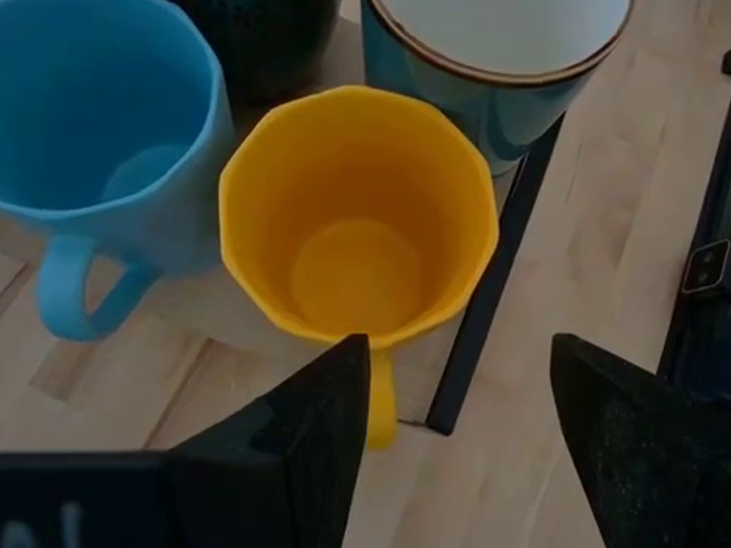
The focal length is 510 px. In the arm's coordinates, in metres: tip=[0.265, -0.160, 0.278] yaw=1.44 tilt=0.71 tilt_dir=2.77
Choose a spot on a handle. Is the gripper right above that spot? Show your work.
Handle: at (61, 288)
Going straight down, the gripper lands at: (359, 422)
Error right in the picture ≈ -0.111 m
Error up in the picture ≈ 0.028 m
Picture right, in the arm's axes = (cos(yaw), sin(yaw)) = (cos(1.44), sin(1.44)) = (0.130, 0.991)
Picture up, in the arm's axes = (-sin(yaw), cos(yaw)) = (-0.991, 0.130)
Move = error right · picture right + error up · picture up = -0.111 · (0.130, 0.991) + 0.028 · (-0.991, 0.130) = (-0.042, -0.106) m
New position = tip + move = (0.265, -0.160) + (-0.042, -0.106) = (0.223, -0.266) m
Distance to move = √((-0.042)² + (-0.106)²) = 0.114 m
Lined up (within 0.02 m)? 0.114 ≥ 0.02, so no
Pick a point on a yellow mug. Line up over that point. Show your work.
Yellow mug: at (360, 209)
Going straight down, the gripper lands at: (359, 422)
Error right in the picture ≈ -0.018 m
Error up in the picture ≈ 0.085 m
Picture right, in the arm's axes = (cos(yaw), sin(yaw)) = (cos(1.44), sin(1.44)) = (0.130, 0.991)
Picture up, in the arm's axes = (-sin(yaw), cos(yaw)) = (-0.991, 0.130)
Move = error right · picture right + error up · picture up = -0.018 · (0.130, 0.991) + 0.085 · (-0.991, 0.130) = (-0.087, -0.007) m
New position = tip + move = (0.265, -0.160) + (-0.087, -0.007) = (0.178, -0.167) m
Distance to move = √((-0.087)² + (-0.007)²) = 0.087 m
Lined up to begin with (within 0.02 m)? 0.087 ≥ 0.02, so no
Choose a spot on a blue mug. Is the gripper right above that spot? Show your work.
Blue mug: at (491, 50)
Going straight down, the gripper lands at: (359, 422)
Error right in the picture ≈ 0.015 m
Error up in the picture ≈ 0.099 m
Picture right, in the arm's axes = (cos(yaw), sin(yaw)) = (cos(1.44), sin(1.44)) = (0.130, 0.991)
Picture up, in the arm's axes = (-sin(yaw), cos(yaw)) = (-0.991, 0.130)
Move = error right · picture right + error up · picture up = 0.015 · (0.130, 0.991) + 0.099 · (-0.991, 0.130) = (-0.096, 0.028) m
New position = tip + move = (0.265, -0.160) + (-0.096, 0.028) = (0.169, -0.132) m
Distance to move = √((-0.096)² + 0.028²) = 0.100 m
Lined up (within 0.02 m)? 0.100 ≥ 0.02, so no
